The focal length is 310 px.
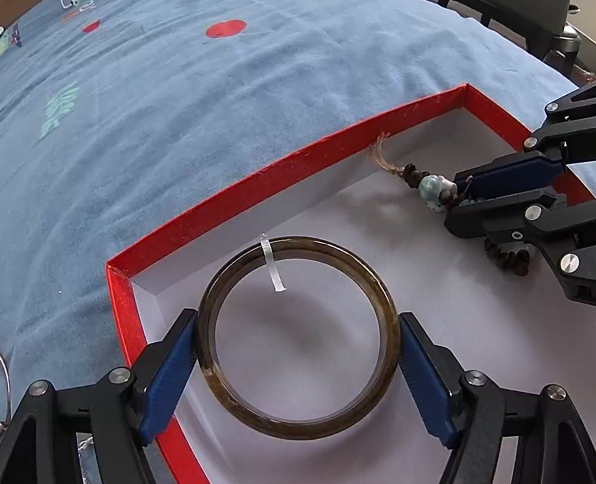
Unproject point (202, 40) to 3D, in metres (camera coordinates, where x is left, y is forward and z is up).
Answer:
(0.096, 0.246, 0.201)

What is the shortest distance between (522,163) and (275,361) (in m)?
0.134

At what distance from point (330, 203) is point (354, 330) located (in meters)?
0.059

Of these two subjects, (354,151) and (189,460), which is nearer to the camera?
(189,460)

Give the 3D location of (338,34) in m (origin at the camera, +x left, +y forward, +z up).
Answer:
(-0.035, 0.220, 0.180)

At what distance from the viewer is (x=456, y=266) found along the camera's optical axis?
0.126 m

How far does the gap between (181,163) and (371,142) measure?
10.6 cm

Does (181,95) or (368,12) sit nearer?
(181,95)

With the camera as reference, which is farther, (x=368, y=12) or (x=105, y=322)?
(x=368, y=12)

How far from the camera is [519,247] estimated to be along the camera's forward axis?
123 millimetres

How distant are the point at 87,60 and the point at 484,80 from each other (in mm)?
444

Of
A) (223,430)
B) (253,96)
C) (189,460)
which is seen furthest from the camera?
(253,96)

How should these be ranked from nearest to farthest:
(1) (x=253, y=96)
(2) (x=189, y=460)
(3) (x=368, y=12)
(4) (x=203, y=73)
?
1. (2) (x=189, y=460)
2. (1) (x=253, y=96)
3. (4) (x=203, y=73)
4. (3) (x=368, y=12)

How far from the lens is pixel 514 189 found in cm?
11.4

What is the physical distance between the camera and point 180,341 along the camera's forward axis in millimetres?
89

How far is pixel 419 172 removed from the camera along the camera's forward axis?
0.132 metres

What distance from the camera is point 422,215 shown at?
0.448ft

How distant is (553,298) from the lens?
113mm

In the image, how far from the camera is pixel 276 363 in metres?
0.113

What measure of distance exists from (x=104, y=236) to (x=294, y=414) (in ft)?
0.423

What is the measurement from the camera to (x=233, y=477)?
90 mm

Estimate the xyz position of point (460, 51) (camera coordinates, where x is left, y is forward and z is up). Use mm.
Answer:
(-142, 200, 165)

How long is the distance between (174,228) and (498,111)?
0.165 meters
